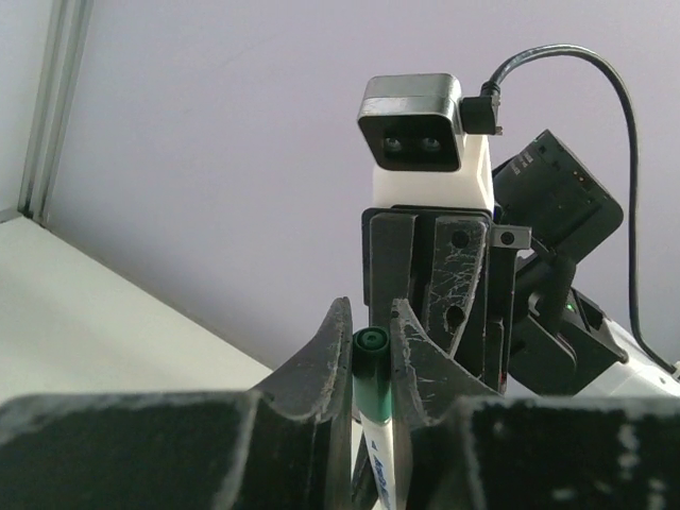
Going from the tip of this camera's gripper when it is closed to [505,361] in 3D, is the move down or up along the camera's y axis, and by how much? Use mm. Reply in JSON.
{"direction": "down", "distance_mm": 32}

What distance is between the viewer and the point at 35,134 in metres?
0.704

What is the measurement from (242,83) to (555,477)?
0.677m

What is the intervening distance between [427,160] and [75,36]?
657 millimetres

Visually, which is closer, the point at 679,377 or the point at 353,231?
the point at 679,377

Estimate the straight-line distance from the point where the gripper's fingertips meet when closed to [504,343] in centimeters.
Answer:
9.1

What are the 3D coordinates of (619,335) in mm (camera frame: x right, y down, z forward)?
(195, 56, 300)

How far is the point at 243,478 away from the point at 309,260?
0.680 metres

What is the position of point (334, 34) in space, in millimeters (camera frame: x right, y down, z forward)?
(-7, -280, 582)

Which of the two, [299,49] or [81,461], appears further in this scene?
[299,49]

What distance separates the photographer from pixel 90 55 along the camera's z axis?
685 mm

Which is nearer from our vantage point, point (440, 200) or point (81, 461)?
point (81, 461)

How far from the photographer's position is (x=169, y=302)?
80.6 cm

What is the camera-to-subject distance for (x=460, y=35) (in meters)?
0.540

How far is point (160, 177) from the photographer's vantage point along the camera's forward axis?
0.735 metres

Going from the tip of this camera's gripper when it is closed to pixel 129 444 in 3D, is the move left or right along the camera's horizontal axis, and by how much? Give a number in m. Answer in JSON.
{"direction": "left", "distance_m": 0.026}

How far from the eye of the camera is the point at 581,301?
0.994ft

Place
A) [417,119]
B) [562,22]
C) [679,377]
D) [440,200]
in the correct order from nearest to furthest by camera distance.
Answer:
[417,119] < [440,200] < [679,377] < [562,22]

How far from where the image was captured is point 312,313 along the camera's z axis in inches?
29.58

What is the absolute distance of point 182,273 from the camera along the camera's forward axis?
79.3 centimetres

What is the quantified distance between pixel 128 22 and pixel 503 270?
0.666 m

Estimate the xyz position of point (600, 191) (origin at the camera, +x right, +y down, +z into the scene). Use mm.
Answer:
(144, -35, 240)

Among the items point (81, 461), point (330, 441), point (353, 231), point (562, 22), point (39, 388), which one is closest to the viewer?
point (81, 461)

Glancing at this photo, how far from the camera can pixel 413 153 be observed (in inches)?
7.93

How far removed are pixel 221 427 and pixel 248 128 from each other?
0.669 meters

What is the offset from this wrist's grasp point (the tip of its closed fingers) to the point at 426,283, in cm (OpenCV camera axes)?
(2.6, -0.6, 4.8)

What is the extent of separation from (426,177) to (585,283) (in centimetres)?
51.2
